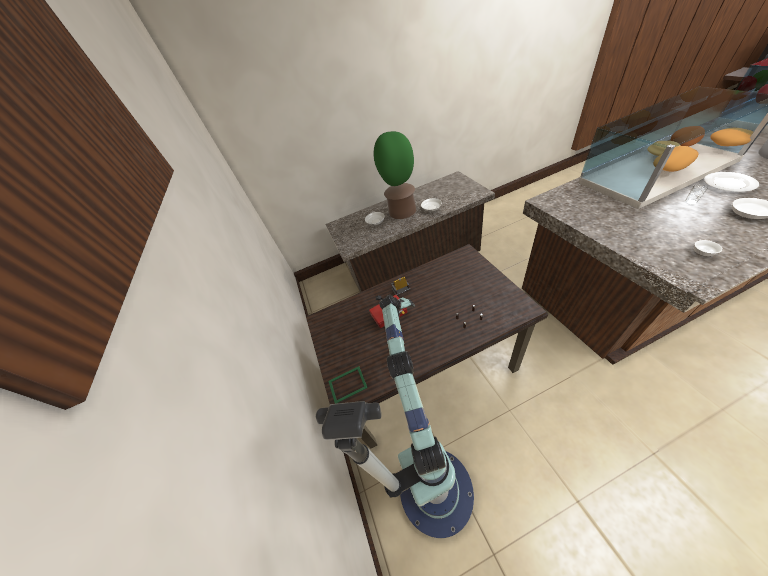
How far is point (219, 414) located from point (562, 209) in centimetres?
237.3

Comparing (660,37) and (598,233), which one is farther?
(660,37)

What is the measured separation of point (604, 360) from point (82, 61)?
10.747ft

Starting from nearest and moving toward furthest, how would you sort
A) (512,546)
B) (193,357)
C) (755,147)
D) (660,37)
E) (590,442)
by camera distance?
(193,357), (512,546), (590,442), (755,147), (660,37)

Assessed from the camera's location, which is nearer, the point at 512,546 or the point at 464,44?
the point at 512,546

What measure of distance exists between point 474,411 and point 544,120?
11.859 ft

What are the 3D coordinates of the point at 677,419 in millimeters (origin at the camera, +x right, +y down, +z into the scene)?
(1974, 884, 1860)

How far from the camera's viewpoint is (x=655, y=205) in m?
1.88

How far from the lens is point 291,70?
2.25 m

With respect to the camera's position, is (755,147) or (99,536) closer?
(99,536)

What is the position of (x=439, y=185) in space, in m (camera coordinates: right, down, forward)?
(0.603, -1.114, 3.007)

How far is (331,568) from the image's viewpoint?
42.40 inches

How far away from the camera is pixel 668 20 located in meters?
3.19

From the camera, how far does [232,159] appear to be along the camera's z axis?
8.134 ft

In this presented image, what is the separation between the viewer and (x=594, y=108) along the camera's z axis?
11.714ft

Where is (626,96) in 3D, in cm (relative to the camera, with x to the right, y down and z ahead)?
(319.8, -252.6, 364.9)

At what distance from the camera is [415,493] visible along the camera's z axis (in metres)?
1.22

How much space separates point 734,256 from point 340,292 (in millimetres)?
3010

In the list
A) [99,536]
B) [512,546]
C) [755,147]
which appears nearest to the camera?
[99,536]

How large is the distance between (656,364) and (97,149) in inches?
130.18

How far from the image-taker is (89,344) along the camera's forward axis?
495 mm

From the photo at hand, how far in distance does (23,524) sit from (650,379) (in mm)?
2989

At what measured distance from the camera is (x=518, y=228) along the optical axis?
11.267 feet
